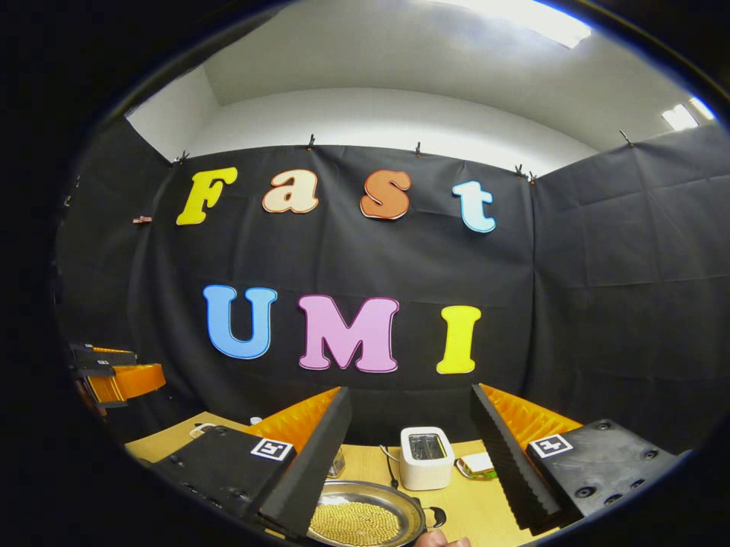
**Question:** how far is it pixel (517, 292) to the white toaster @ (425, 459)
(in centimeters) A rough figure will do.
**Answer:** 84 cm

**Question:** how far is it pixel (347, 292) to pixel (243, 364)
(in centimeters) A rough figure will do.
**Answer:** 54 cm

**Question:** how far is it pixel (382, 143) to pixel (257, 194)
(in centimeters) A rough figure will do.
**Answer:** 77 cm

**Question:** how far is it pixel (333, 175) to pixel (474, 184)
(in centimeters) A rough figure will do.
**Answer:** 66 cm

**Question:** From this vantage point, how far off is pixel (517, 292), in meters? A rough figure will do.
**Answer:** 0.91 m

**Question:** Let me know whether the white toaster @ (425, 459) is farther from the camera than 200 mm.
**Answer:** Yes

